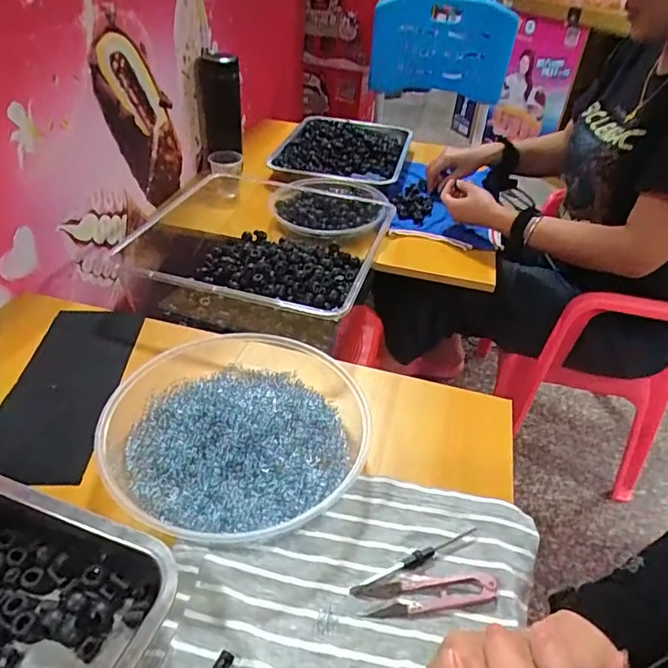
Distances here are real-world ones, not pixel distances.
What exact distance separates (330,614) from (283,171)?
33.45 inches

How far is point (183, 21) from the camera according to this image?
0.871m

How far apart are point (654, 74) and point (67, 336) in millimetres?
932

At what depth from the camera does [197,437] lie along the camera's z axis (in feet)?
1.473

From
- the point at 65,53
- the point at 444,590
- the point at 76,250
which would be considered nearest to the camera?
the point at 444,590

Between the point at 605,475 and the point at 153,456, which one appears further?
the point at 605,475

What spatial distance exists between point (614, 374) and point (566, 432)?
391mm

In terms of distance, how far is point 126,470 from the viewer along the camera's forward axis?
1.427 feet

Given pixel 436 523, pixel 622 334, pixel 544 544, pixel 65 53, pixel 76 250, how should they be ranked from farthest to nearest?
pixel 544 544 → pixel 622 334 → pixel 76 250 → pixel 65 53 → pixel 436 523

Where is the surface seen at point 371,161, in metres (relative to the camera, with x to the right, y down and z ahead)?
(0.082, -0.379, 1.122)

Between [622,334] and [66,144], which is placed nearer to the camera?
[66,144]

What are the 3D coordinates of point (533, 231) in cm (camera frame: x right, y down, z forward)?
(31.1, -16.0, 79.8)

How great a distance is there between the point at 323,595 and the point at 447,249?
25.32 inches

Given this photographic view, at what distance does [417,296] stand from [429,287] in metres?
0.036

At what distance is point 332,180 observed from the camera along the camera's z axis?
984 mm

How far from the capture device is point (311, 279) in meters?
0.696

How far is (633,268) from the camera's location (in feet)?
2.452

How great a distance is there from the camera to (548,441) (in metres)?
1.227

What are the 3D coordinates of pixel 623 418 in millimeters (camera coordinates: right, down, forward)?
(746, 218, 1316)

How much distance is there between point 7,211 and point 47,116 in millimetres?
131

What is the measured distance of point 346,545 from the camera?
403mm

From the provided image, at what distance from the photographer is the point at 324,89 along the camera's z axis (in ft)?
5.360

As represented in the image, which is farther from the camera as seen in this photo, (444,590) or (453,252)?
(453,252)
